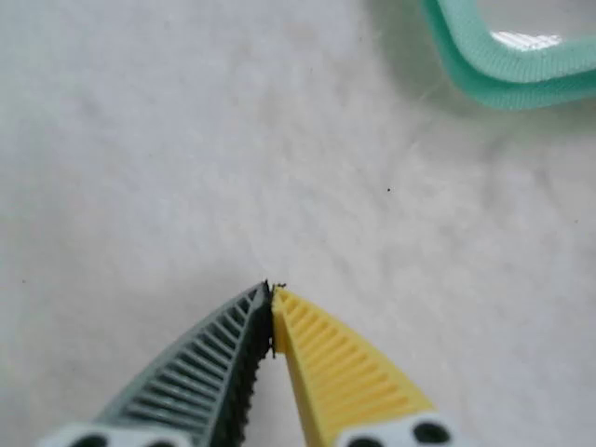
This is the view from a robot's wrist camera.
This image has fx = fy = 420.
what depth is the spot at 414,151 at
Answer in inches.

~7.4 in

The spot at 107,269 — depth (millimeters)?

~199 mm

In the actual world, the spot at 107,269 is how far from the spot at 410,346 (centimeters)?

~14.2 cm

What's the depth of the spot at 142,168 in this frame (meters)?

~0.204 m

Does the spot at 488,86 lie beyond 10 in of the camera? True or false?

false

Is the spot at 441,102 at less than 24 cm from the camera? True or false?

true

